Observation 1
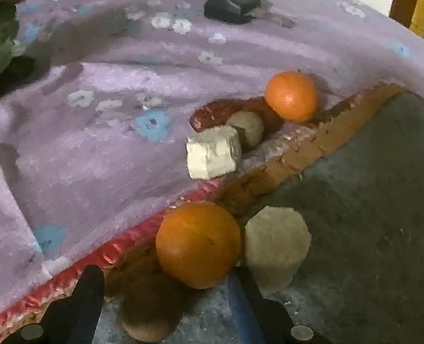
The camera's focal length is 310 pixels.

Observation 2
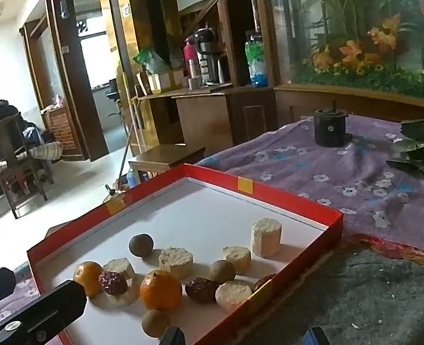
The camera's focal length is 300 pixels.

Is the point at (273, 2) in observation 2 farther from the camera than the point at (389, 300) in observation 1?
Yes
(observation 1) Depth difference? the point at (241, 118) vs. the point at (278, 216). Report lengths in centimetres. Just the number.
5
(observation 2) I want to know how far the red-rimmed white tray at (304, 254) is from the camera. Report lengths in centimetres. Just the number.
23
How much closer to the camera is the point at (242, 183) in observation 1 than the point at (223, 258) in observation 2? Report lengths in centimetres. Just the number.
10
